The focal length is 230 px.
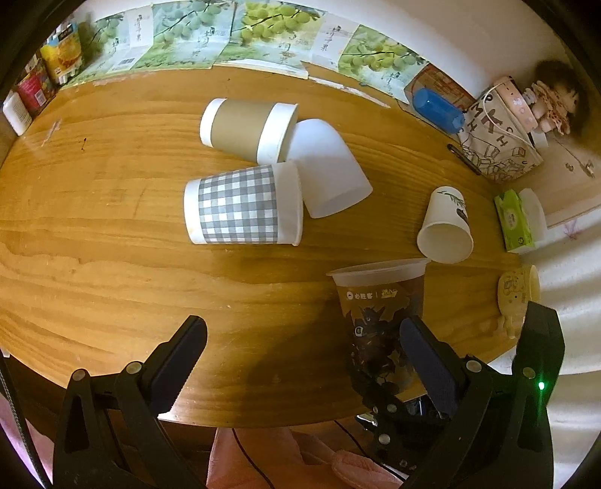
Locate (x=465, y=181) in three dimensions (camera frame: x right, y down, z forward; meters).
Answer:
(0.325, -0.139, 0.357)

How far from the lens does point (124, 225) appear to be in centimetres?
17.2

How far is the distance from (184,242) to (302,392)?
174 mm

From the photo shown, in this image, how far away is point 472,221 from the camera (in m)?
0.33

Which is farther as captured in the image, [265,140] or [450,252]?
[450,252]

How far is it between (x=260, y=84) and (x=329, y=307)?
30.4 centimetres

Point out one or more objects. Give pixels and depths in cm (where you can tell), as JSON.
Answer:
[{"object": "blue case", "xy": [437, 109], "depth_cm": 32.7}, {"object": "pen", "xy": [464, 157], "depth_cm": 36.6}, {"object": "small white paper cup", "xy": [446, 226], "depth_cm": 21.7}, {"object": "printed bag", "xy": [495, 146]}]

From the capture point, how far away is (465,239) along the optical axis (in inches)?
8.49

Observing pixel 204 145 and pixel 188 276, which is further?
pixel 204 145

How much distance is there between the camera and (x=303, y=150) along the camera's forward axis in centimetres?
19.5

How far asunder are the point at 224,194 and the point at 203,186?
1.9cm

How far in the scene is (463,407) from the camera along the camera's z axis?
0.139 ft

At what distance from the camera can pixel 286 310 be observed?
20.2cm

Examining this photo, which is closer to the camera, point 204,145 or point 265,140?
point 265,140

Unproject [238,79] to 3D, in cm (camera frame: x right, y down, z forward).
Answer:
(-8.9, -24.4, 25.3)

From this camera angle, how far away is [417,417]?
0.352ft

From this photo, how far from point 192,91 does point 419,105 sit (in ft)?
1.30

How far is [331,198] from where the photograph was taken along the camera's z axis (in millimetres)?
188
